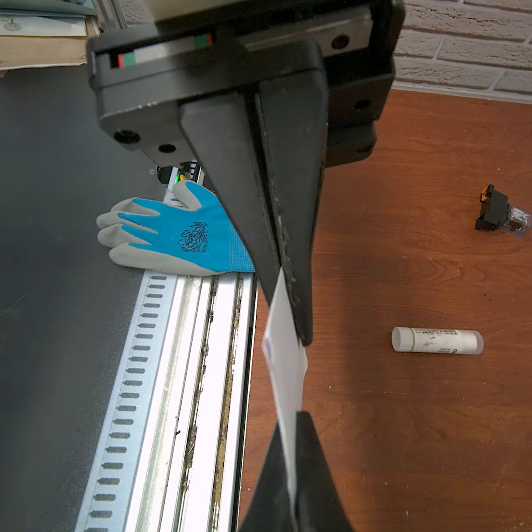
Operator: Determine whether the white glue stick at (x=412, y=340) is within 40 cm of the end-effector fingertips.
Robot: yes
Operator: Give the along-axis distance from the fingertip plane to the blue glove. Report lengths in centimetres.
Robot: The blue glove is 27.4 cm ahead.
Operator: Give the lateral move that would center the gripper on the blue glove. Report lengths in centimetres.
Robot: About 13.0 cm left, I think.
